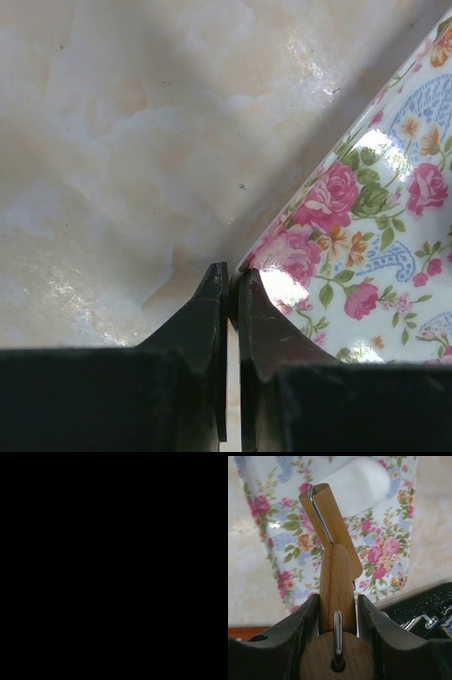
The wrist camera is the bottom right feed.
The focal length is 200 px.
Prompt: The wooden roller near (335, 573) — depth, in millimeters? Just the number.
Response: 140

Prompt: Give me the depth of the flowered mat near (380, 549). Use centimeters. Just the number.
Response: 32.3

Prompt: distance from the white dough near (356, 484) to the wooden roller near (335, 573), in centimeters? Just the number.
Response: 15.9

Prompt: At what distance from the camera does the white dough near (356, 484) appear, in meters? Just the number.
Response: 0.254

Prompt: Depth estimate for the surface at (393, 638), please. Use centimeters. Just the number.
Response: 6.8

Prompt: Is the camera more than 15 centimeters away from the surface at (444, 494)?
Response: Yes.

